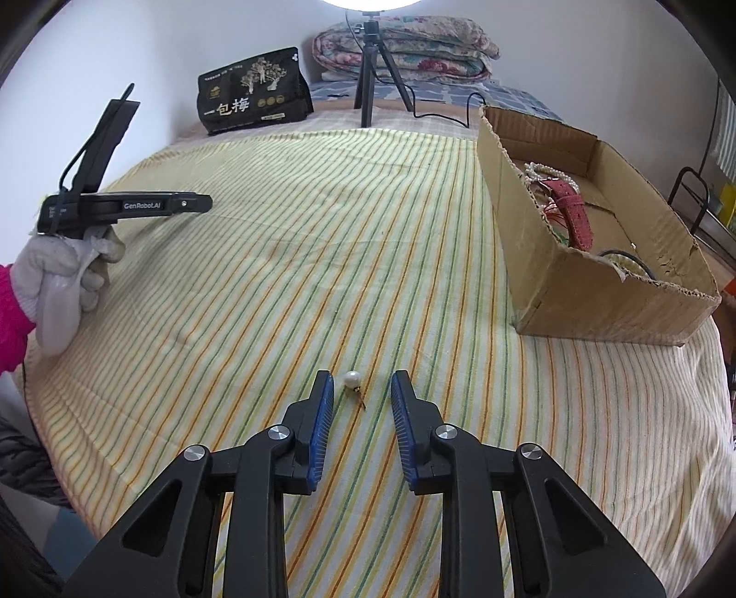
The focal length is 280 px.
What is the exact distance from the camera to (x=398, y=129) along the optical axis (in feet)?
1.14

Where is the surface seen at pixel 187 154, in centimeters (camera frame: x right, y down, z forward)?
(-30.5, -26.5, 37.4)

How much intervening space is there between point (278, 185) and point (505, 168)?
0.20 m

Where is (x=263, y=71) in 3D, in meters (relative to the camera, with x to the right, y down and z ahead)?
(-0.181, -0.430, 0.362)

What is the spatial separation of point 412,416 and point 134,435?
15.2 centimetres

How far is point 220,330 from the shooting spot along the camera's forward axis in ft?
0.50

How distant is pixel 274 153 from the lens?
315 mm

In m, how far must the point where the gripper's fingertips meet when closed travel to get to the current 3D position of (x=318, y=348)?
0.03

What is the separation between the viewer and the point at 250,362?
0.14 metres

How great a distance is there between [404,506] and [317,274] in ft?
0.45

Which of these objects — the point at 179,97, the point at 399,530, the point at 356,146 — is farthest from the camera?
the point at 179,97

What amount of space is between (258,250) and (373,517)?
17.9 cm

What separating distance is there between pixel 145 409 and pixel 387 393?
0.14 m

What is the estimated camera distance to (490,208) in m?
0.21

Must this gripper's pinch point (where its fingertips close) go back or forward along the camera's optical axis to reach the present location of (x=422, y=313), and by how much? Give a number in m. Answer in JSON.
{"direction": "forward", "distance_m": 0.021}

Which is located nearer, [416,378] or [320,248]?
[416,378]

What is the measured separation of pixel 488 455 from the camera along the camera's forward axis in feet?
0.21

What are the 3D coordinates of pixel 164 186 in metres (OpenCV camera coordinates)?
(-0.277, -0.167, 0.301)

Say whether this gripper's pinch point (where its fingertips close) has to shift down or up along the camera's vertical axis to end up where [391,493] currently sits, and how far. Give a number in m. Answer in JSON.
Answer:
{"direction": "down", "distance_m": 0.039}

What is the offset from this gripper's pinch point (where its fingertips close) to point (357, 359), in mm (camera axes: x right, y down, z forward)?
(-3, -10, 7)

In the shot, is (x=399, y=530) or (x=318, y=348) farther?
(x=318, y=348)

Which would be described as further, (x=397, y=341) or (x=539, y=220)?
(x=397, y=341)

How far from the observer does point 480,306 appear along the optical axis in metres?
0.15

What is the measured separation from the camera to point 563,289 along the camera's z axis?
4.13 inches

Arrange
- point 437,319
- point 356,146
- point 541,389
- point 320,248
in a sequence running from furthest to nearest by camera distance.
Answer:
point 356,146 > point 320,248 > point 437,319 > point 541,389

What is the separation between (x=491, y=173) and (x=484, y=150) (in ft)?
0.14

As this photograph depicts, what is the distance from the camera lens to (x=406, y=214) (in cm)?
20.5
